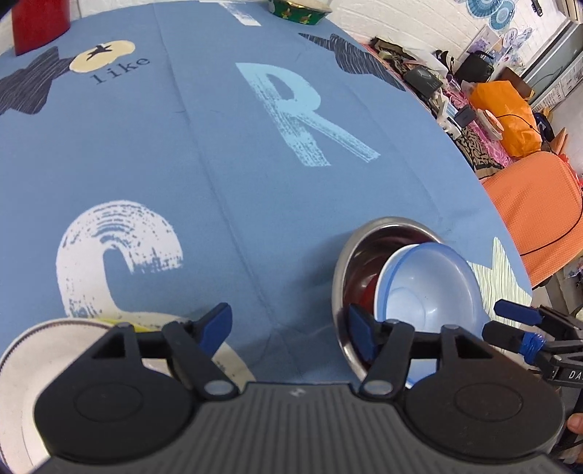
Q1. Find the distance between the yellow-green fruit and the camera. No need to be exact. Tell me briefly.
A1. I can't find the yellow-green fruit in this picture.

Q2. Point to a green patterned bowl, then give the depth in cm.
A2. x=299, y=13, 44 centimeters

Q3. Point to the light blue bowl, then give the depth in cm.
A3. x=426, y=291, 17 centimeters

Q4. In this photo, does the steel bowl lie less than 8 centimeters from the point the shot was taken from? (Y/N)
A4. N.

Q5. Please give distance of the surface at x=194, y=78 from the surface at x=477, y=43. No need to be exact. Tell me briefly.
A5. Straight line: 141 centimeters.

